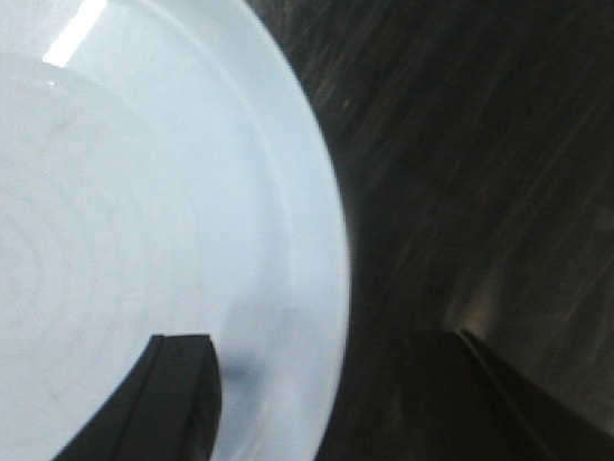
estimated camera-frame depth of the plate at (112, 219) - 13 cm
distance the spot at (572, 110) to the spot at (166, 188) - 9 cm
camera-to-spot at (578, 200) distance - 13 cm
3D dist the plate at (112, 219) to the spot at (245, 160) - 3 cm
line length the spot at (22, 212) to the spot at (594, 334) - 14 cm
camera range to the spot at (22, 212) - 13 cm
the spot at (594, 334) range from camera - 13 cm
